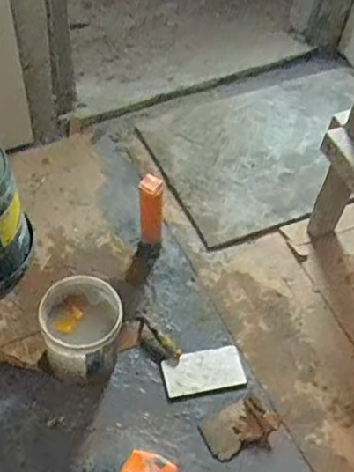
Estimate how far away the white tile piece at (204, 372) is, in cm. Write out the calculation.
Edge pixels: (163, 380), (242, 365)
True span ≈ 19.2 cm
Span in pixels = √((242 − 163)² + (380 − 365)²) = 80 px
Focal length ≈ 570 px
Depth = focal length × true span ÷ span in pixels = 570 × 19.2 ÷ 80 = 136.8 cm
